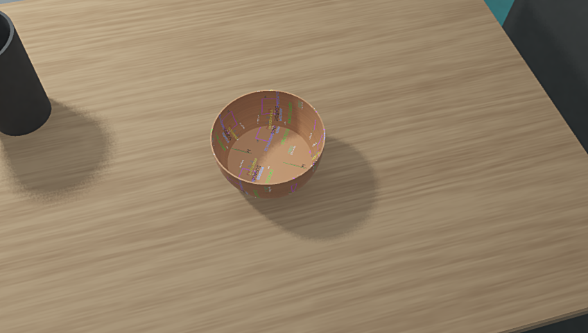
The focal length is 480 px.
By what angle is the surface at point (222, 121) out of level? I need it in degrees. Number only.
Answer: 86
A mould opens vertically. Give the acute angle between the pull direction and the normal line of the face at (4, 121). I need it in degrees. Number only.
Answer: 83
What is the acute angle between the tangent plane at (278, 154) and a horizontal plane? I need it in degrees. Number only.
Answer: 0
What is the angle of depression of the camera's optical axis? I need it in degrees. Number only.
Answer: 59
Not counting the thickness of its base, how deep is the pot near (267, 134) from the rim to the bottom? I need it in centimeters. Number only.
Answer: 4.5
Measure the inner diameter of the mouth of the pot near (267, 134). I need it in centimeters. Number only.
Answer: 10.3
